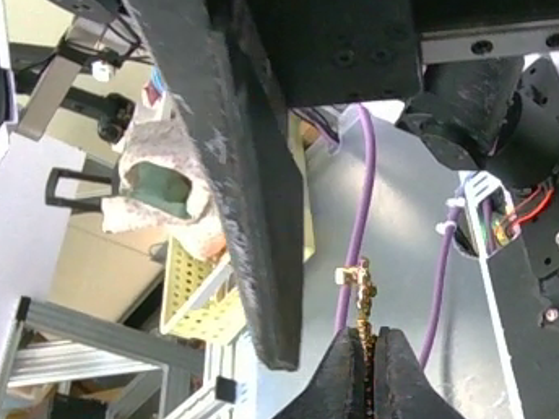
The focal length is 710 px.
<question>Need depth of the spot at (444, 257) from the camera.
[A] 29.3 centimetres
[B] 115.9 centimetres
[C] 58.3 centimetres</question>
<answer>[C] 58.3 centimetres</answer>
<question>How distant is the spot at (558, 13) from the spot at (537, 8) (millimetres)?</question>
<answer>6 millimetres.</answer>
